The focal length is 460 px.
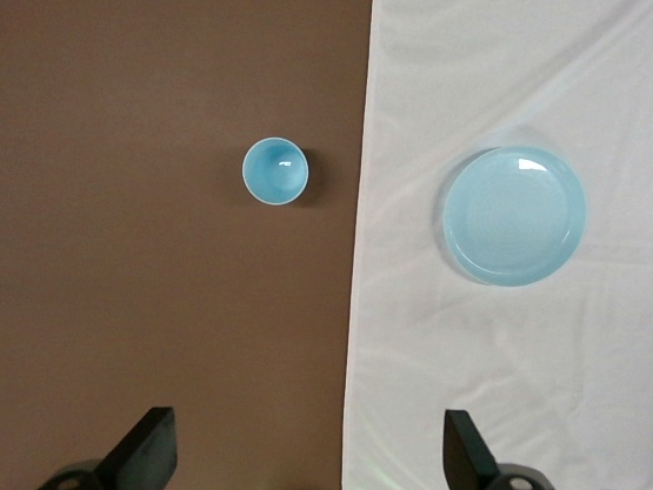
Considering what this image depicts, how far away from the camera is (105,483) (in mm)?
112

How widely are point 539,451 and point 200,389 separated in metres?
0.510

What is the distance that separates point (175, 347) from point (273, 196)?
266 mm

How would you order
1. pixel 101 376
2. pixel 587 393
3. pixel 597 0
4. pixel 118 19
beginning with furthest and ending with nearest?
pixel 101 376 → pixel 587 393 → pixel 118 19 → pixel 597 0

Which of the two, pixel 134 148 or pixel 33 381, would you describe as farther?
pixel 33 381

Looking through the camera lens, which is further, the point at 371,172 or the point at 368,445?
the point at 368,445

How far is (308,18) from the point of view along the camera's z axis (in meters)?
0.572

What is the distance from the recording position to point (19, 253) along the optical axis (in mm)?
647

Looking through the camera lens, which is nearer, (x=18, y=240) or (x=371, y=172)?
(x=371, y=172)

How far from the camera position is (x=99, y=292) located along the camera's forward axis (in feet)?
2.131

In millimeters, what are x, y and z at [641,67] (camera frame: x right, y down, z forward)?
(388, -219, 556)

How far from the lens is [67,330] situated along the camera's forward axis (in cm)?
66.3

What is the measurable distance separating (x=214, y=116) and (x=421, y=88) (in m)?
0.267

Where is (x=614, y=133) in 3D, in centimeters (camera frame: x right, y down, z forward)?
(36.6, -14.2, 57.1)

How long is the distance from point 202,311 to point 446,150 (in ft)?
1.305

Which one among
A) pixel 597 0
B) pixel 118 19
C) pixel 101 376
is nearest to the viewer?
pixel 597 0

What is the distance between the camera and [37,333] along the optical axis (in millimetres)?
666

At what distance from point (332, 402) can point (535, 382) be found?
0.294m

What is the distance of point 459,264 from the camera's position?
0.610 m

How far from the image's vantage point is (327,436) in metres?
0.668

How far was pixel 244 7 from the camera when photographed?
57.5cm

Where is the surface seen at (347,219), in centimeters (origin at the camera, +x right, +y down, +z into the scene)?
(2.8, -3.4, 61.1)

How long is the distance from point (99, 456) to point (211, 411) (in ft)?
0.653
